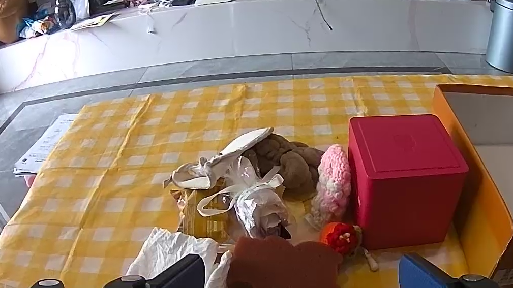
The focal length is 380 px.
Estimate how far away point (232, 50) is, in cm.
189.7
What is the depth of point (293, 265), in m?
0.39
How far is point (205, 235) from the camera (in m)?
0.43
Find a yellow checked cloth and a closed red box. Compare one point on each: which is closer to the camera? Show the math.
Yellow checked cloth: pixel (122, 155), depth ≈ 62.3 cm
Closed red box: pixel (406, 181), depth ≈ 38.7 cm
Depths: 38.7 < 62.3
Answer: closed red box
